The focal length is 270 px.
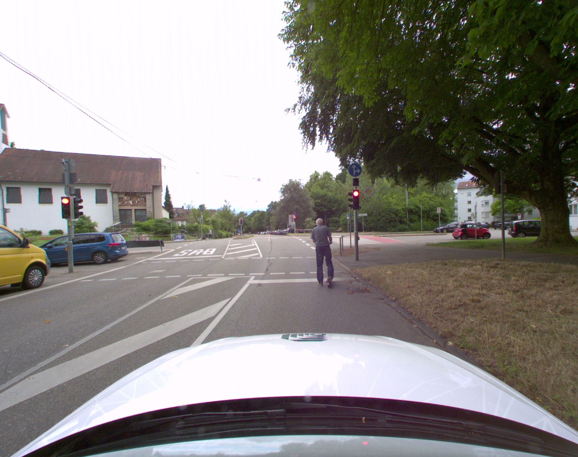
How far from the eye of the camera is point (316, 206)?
201 feet

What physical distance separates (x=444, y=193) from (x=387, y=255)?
4139 cm

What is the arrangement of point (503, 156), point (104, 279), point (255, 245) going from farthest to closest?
point (255, 245), point (503, 156), point (104, 279)

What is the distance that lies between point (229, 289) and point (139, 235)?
32775mm

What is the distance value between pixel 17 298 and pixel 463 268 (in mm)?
11213

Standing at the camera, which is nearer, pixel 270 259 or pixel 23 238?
pixel 23 238

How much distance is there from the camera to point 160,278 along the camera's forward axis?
919 centimetres

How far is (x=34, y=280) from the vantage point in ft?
27.2

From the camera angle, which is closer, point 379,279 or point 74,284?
point 379,279

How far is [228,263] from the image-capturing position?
12.3 meters

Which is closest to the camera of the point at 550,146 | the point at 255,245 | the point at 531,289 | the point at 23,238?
the point at 531,289

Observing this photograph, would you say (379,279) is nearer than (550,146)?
Yes

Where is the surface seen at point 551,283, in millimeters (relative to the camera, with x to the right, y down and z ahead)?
(4890, 1005, 4905)

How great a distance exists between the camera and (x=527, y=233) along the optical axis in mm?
22839

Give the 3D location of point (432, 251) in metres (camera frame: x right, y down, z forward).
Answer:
(7.26, 1.15, 13.62)

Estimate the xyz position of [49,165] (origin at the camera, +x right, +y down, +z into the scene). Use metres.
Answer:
(-35.91, -9.24, 42.86)

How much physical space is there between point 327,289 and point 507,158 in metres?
12.9

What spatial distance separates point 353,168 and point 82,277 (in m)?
11.3

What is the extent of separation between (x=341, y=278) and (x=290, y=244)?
48.3 feet

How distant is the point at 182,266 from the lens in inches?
470

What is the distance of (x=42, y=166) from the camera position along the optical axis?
42.5 m

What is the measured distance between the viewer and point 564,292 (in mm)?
4224

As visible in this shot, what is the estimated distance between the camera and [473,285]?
5.06m
